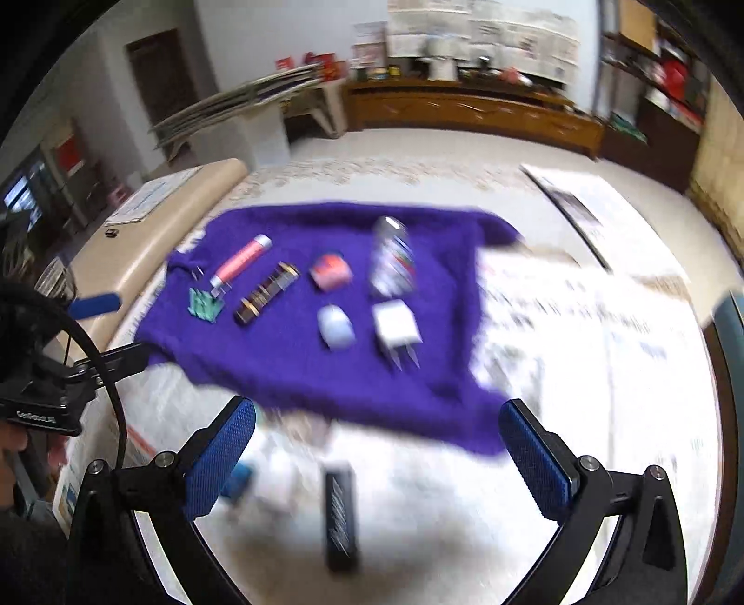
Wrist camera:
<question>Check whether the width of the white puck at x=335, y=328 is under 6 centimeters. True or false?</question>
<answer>True</answer>
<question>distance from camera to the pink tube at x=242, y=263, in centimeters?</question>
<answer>30.6 centimeters from the camera.</answer>
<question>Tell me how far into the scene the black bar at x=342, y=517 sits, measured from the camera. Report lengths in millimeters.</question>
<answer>It's about 150 millimeters away.</answer>
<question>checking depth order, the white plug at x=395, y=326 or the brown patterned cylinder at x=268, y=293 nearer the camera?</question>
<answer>The white plug is closest.</answer>
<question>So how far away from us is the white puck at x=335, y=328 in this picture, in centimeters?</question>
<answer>Roughly 22.2 centimeters.</answer>
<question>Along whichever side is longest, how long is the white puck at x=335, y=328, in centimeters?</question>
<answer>close to 3.8 centimeters</answer>
